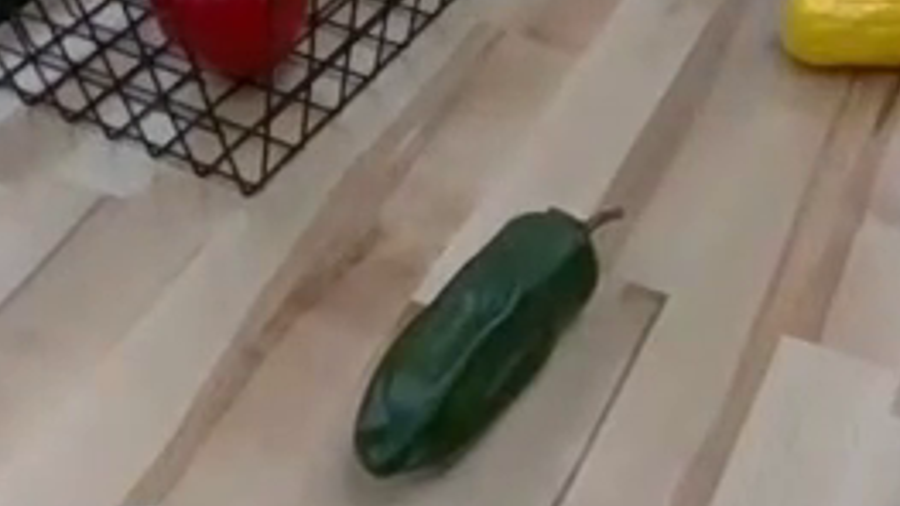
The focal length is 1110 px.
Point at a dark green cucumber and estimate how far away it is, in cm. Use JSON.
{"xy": [473, 343], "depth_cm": 37.0}
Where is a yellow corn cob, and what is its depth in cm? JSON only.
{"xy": [870, 11], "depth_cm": 48.1}
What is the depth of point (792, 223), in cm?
44.4
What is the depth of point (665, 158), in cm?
47.2
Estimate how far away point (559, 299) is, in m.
0.391
